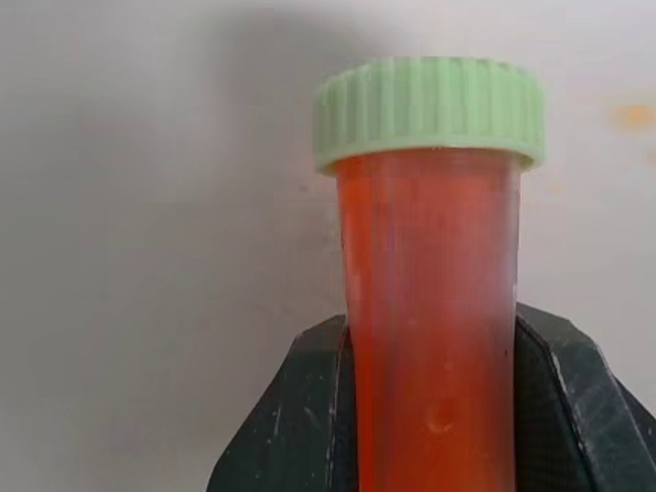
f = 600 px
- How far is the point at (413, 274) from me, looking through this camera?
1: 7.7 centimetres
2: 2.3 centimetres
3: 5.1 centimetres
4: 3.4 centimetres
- 1
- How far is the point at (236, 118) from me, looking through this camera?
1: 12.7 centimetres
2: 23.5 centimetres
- 1
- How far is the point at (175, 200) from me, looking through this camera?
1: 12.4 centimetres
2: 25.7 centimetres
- 1
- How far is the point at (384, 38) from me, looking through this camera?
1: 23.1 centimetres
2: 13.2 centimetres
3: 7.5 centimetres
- 2
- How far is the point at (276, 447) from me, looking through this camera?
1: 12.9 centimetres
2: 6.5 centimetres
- 2
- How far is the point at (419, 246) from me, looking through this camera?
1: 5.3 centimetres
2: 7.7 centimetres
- 2
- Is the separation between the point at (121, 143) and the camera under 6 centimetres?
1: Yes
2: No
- 2
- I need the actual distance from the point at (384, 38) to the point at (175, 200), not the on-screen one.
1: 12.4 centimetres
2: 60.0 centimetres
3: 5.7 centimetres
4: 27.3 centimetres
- 3
